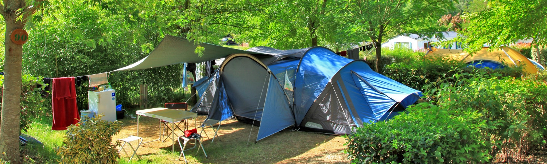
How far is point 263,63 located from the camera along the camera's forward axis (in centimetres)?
670

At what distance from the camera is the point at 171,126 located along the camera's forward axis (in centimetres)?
735

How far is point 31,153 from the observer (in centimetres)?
475

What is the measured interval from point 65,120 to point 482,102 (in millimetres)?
6730

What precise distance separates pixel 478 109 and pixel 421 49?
17.1 m

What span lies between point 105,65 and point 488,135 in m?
8.20

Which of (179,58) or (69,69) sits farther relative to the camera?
(69,69)

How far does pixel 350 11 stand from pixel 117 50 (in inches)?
244

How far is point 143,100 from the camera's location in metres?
9.30

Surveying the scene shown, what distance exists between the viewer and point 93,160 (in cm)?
367

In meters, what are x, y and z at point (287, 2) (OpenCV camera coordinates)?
(0.35, -2.06, 9.09)

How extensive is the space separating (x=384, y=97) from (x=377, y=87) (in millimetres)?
256

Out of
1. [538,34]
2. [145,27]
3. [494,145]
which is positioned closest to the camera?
[494,145]

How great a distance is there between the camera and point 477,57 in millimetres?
12078

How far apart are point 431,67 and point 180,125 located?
5951 mm

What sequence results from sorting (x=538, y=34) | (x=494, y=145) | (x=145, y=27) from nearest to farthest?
1. (x=494, y=145)
2. (x=538, y=34)
3. (x=145, y=27)

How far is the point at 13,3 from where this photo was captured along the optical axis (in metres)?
3.97

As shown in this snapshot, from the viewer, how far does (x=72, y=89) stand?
6633 millimetres

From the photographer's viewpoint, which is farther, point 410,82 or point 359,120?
point 410,82

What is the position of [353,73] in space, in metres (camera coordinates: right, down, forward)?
(1.52, -0.17, 6.65)

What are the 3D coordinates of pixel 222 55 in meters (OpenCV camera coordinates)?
(-1.06, -0.54, 7.33)

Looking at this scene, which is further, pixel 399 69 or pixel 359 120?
pixel 399 69

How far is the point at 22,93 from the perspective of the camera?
5.09m
